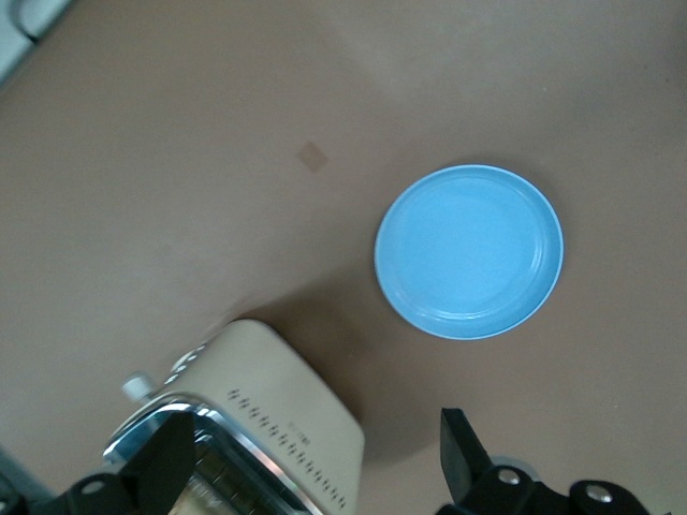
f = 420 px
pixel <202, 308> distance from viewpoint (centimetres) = 54.1
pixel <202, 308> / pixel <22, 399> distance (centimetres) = 35.0
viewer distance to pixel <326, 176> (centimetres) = 47.0
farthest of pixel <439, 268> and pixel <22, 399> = pixel <22, 399>
